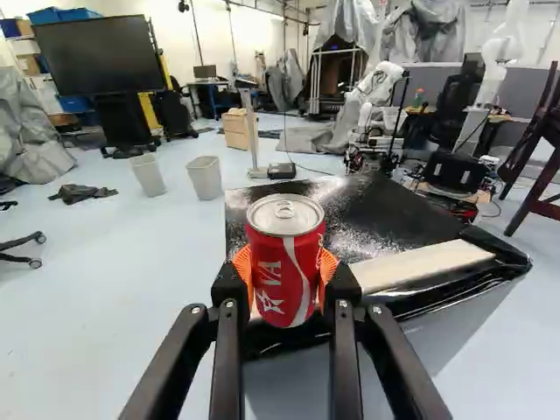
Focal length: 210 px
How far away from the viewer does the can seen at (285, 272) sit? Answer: Approx. 0.14 meters
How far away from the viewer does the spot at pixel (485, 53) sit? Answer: Approx. 1.23 meters
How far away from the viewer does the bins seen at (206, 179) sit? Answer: Approx. 2.08 meters
